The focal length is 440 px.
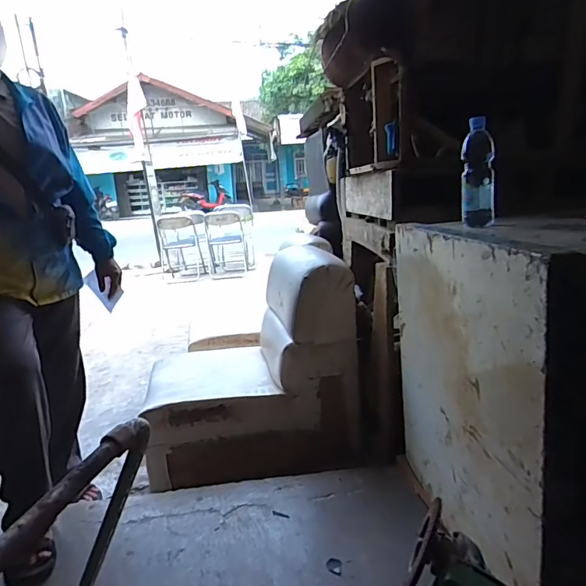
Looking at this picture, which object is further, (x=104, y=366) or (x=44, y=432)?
(x=104, y=366)

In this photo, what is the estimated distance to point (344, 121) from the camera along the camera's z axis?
1595mm

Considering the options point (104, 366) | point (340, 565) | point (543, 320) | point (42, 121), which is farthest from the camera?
point (104, 366)

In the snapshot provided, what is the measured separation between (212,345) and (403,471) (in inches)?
41.88

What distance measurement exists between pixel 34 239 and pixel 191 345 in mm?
988

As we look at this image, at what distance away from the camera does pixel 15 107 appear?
42.57 inches

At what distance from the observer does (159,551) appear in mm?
1069

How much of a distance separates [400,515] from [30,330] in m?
1.03

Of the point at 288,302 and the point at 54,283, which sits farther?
the point at 288,302

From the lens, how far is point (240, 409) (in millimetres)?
1448

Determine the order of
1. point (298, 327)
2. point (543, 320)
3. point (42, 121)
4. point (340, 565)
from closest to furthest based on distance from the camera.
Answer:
point (543, 320) < point (340, 565) < point (42, 121) < point (298, 327)

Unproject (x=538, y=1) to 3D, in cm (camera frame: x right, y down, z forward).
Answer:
(65.3, -77.6, 115.2)

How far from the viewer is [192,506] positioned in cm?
119.5

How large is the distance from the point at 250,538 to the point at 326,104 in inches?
70.38

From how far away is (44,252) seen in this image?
115.5 centimetres

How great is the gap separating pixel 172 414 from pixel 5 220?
2.375ft

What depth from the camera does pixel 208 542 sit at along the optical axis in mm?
1082

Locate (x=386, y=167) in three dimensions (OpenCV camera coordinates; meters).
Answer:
(0.274, -0.366, 1.282)

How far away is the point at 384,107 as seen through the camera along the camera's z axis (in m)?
1.25

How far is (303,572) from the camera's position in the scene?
0.99 m

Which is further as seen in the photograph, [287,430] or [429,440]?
[287,430]

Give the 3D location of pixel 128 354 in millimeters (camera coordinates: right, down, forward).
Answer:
(-987, 370, 2680)

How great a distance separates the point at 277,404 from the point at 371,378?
32.6cm
